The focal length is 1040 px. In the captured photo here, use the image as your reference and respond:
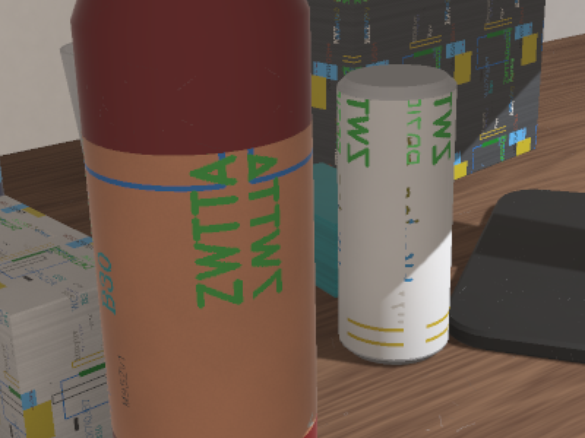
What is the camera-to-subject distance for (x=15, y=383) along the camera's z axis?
38.3cm

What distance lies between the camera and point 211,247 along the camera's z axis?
1.041 feet

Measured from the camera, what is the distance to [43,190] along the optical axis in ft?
2.46

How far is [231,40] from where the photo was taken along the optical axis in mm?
298

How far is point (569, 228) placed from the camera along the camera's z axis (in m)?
0.63

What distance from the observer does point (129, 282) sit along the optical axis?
12.92 inches
